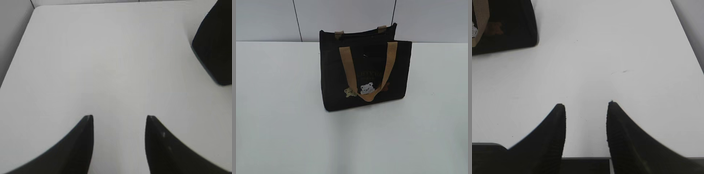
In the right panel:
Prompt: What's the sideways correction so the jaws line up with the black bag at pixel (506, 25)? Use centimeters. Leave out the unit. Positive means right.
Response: -14.3

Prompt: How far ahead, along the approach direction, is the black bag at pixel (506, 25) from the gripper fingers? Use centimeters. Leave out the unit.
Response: 24.6

